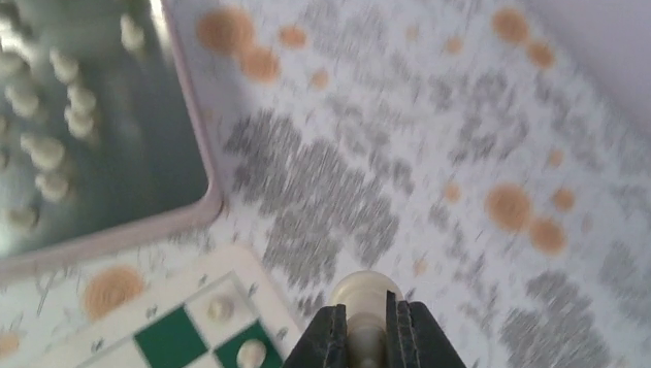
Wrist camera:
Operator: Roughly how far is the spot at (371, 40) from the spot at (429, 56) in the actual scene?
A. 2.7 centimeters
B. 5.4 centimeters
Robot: B
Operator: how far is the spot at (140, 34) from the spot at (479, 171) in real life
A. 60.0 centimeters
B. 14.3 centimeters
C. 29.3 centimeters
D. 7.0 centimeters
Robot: C
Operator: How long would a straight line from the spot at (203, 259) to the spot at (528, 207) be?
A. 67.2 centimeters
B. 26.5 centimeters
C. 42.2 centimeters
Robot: B
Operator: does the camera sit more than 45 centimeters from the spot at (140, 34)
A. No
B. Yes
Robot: A
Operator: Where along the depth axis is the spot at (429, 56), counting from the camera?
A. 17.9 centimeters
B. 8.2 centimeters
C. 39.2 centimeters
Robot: C
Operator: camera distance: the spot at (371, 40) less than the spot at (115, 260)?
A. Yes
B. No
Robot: B
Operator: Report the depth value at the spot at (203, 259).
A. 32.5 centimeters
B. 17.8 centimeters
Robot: A
